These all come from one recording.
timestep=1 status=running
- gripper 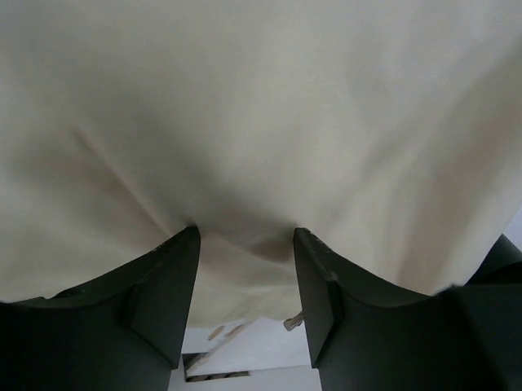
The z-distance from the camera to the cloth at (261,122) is 12.5cm.
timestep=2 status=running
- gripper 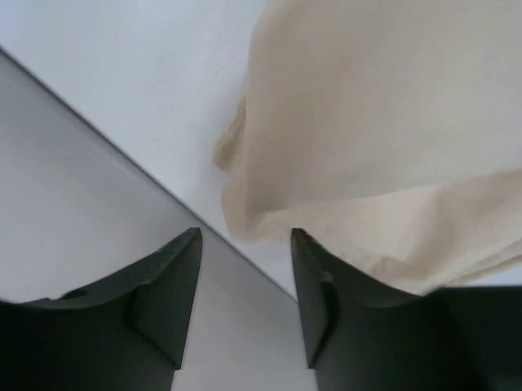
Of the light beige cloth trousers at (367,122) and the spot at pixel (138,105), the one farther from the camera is the spot at pixel (138,105).
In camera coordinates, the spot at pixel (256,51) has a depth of 19.0cm.
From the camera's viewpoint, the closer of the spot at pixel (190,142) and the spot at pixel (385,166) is the spot at pixel (385,166).
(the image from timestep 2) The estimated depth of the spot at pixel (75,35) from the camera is 22.2cm.
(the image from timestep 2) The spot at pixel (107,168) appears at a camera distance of 32.9cm.
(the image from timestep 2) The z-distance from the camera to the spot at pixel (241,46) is 19.2cm.
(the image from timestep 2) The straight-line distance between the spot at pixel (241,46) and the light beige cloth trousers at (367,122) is 9.1cm.
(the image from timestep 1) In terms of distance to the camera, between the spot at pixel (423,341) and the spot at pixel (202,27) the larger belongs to the spot at pixel (202,27).
